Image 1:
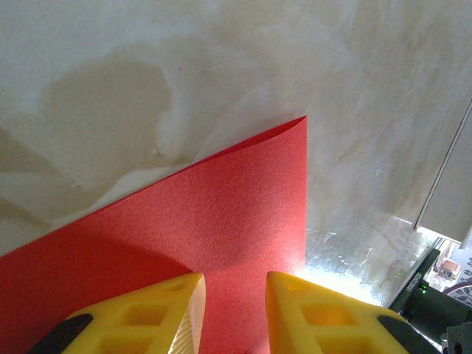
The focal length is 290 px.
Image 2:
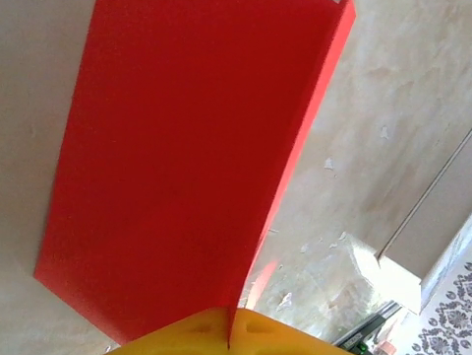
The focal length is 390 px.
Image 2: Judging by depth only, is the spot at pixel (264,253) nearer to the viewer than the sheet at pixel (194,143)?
no
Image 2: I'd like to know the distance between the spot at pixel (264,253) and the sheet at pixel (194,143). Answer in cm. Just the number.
10.8
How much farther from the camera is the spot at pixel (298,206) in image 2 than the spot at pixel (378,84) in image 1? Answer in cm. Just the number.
5.4
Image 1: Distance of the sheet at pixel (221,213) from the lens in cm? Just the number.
8.7
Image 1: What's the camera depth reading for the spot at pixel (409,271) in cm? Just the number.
36.4
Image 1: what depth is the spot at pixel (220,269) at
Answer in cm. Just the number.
9.6
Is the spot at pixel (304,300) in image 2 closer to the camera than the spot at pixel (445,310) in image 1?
yes
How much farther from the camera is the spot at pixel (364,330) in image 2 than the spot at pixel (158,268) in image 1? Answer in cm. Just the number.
38.7
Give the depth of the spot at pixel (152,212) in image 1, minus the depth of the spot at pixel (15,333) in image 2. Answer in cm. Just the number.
-3.1
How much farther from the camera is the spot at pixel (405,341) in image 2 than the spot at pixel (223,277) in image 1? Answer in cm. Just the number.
60.1
